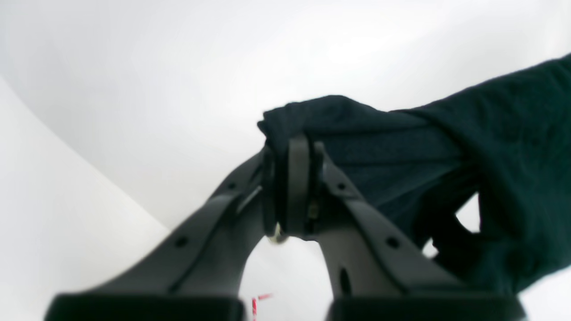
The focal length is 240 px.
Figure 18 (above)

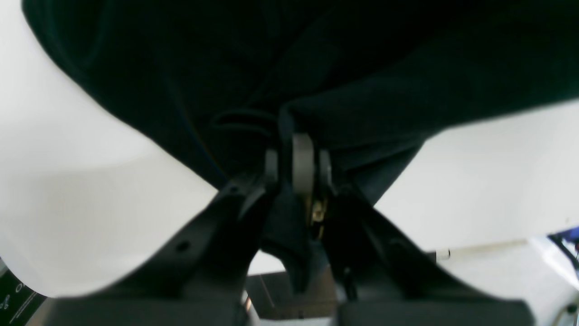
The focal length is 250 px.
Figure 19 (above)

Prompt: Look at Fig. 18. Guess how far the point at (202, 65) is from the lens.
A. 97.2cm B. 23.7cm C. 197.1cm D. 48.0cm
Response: D

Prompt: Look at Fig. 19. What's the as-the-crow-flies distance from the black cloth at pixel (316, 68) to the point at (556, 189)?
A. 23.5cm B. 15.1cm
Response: B

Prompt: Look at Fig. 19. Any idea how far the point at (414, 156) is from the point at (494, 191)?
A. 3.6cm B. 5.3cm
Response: B

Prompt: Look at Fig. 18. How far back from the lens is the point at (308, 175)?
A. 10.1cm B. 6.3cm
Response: A

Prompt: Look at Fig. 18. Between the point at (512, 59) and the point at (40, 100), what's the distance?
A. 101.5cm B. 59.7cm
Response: A

